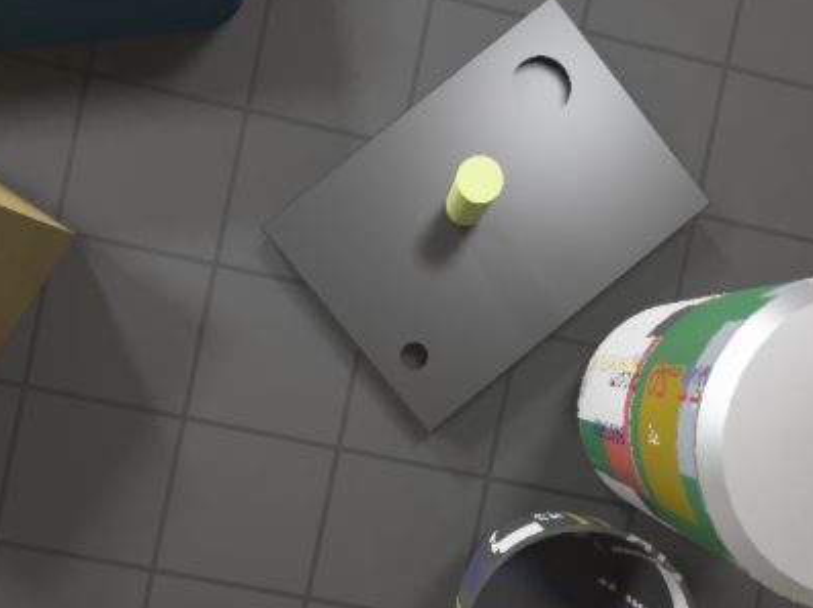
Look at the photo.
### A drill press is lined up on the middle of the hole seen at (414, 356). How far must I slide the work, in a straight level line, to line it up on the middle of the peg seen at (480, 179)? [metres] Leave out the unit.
0.051

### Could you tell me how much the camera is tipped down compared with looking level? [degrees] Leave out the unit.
86

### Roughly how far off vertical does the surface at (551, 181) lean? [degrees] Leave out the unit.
90

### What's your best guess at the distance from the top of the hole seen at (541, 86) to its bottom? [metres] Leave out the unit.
0.005

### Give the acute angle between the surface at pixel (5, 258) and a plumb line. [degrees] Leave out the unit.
0

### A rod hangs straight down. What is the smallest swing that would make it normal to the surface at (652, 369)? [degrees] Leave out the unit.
90

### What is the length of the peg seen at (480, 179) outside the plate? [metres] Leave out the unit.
0.038

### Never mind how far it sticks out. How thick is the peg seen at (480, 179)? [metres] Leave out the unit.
0.013

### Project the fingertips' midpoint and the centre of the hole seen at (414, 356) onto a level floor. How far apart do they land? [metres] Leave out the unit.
0.062

